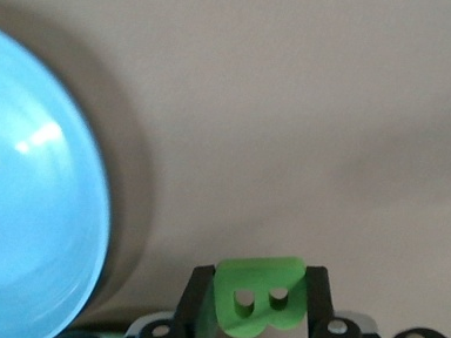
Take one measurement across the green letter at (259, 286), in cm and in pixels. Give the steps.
Actual span ≈ 2.5 cm
Opposite edges: (259, 259), (261, 333)
Span in the image = √((261 - 259)² + (333 - 259)²) = 74 px
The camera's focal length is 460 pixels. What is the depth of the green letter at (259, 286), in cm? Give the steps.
Depth = focal length · actual span / span in the image = 460 · 2.5 / 74 = 15.5 cm
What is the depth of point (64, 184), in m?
0.247
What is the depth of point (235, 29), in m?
0.228
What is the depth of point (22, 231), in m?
0.257
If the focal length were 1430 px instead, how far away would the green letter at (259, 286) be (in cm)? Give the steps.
Depth = focal length · actual span / span in the image = 1430 · 2.5 / 74 = 48.3 cm
